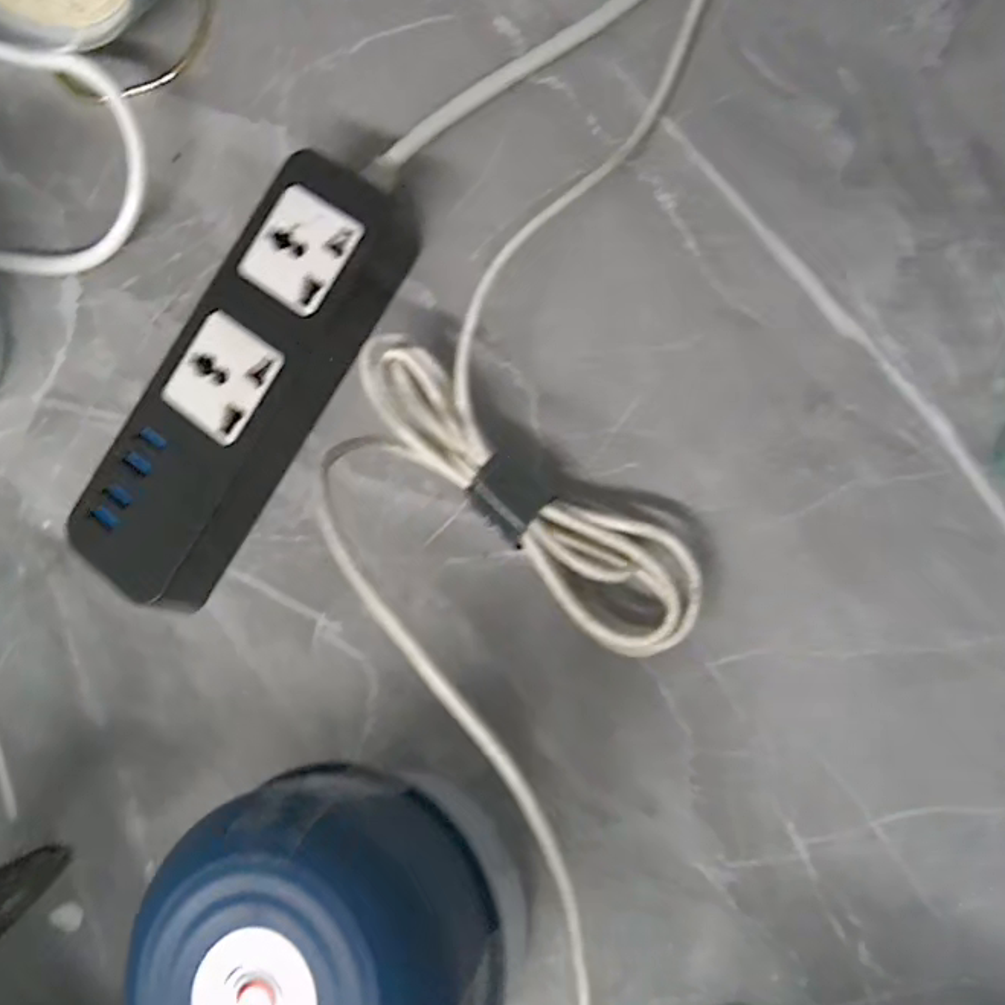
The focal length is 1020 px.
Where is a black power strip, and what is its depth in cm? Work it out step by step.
Position in the image: (284, 316)
Endpoints: (116, 586), (368, 183)
Size in the image = sqrt((368 - 116)^2 + (586 - 183)^2) = 475 px
True size ≈ 15.7 cm
Distance = focal length * true size / size in the image = 1020 * 15.7 / 475 = 33.7 cm
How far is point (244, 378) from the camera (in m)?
0.354
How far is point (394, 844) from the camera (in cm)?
24.5
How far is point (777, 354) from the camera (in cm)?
32.7
